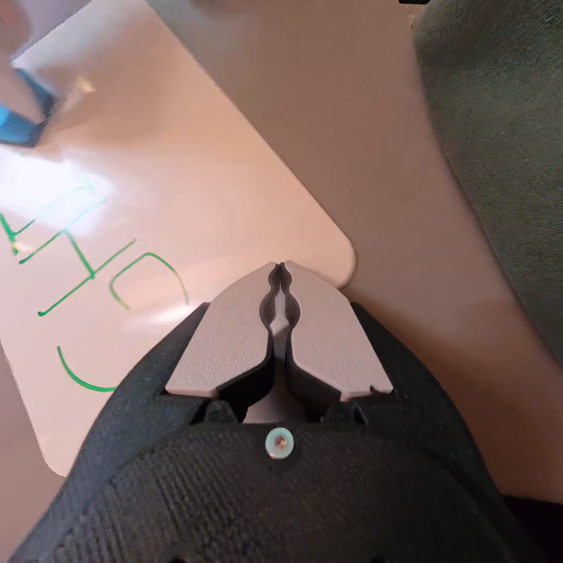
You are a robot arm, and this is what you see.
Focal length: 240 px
(1) Pick the farther one: the point at (115, 10) or the point at (157, 339).
Solution: The point at (115, 10)
(2) please estimate depth for the point at (23, 90)
No need to be exact.
Solution: Roughly 16 cm
(3) What is the range offset of the point at (336, 32) behind the point at (299, 344)? No need to be exact.
Solution: Roughly 10 cm
(4) The point at (115, 10) to the point at (157, 339), how far? No need to be exact.
Solution: Roughly 28 cm
